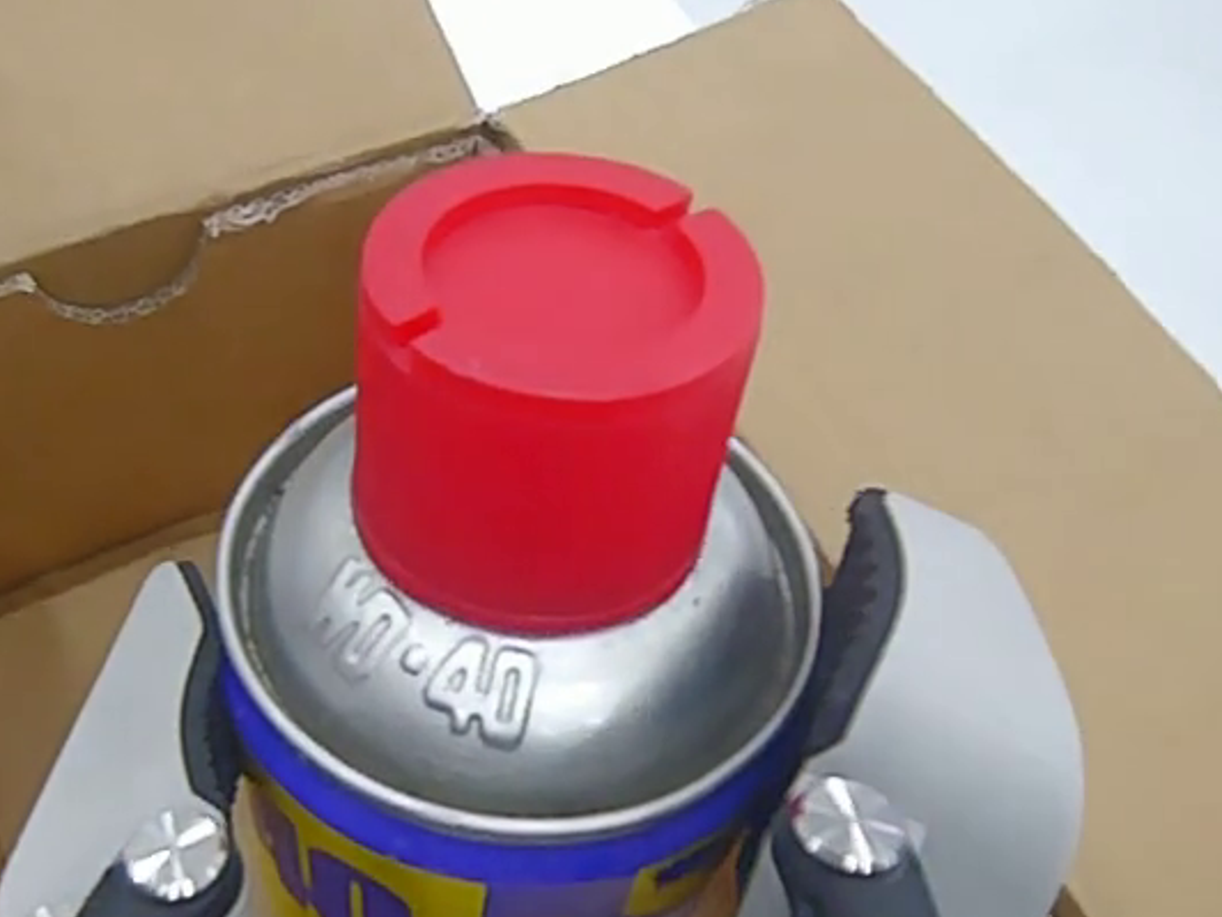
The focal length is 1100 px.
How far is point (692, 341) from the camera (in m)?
0.08
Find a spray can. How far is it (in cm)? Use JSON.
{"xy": [515, 598], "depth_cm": 9.2}
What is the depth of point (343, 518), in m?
0.10
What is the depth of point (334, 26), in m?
0.33
